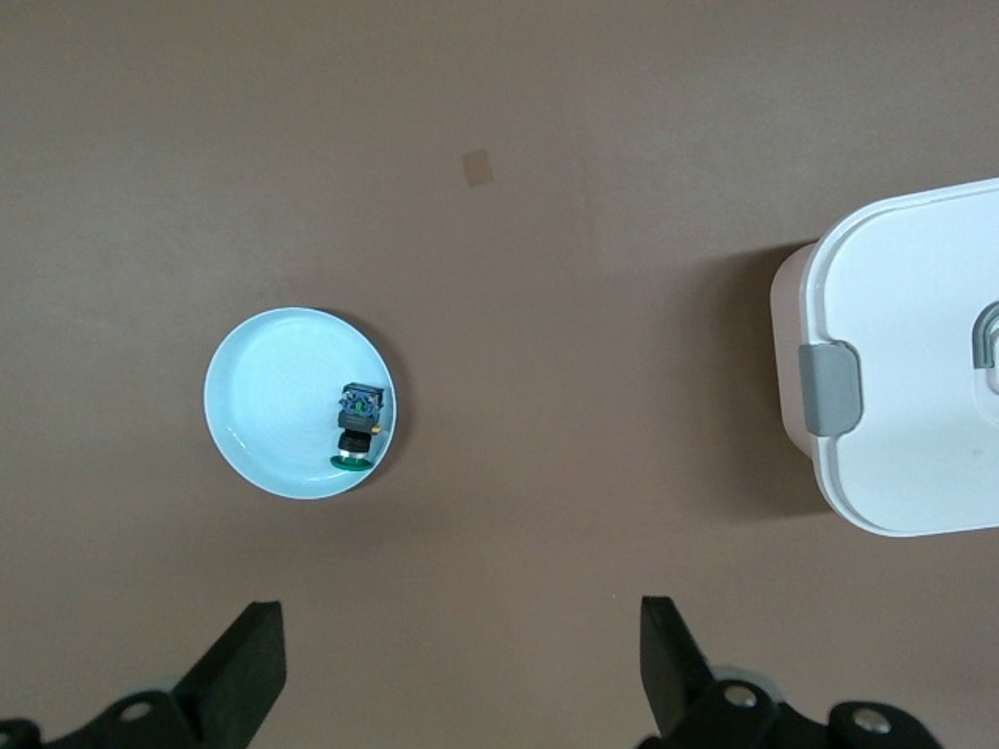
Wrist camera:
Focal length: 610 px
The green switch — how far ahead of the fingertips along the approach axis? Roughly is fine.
39 centimetres
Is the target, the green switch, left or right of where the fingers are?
left
